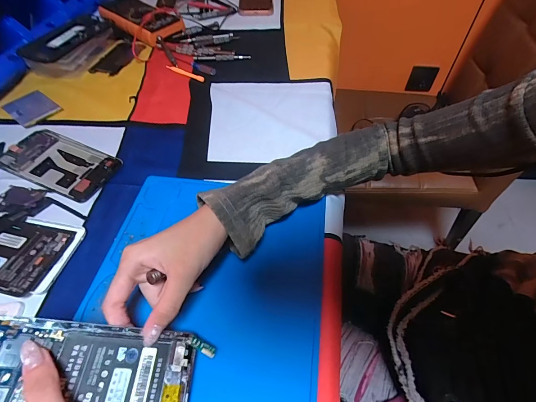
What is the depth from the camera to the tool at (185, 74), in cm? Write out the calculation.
Edge pixels: (166, 66), (204, 80)
True span across the view ≈ 7.1 cm
Apparent span = √((204 − 166)² + (80 − 66)²) = 40 px
Focal length ≈ 310 px
Depth = focal length × true span ÷ apparent span = 310 × 7.1 ÷ 40 = 55.0 cm
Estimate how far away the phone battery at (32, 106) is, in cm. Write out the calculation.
Edge pixels: (2, 107), (62, 109)
True span across the view ≈ 9.2 cm
Apparent span = √((62 − 2)² + (109 − 107)²) = 60 px
Depth = focal length × true span ÷ apparent span = 310 × 9.2 ÷ 60 = 47.5 cm
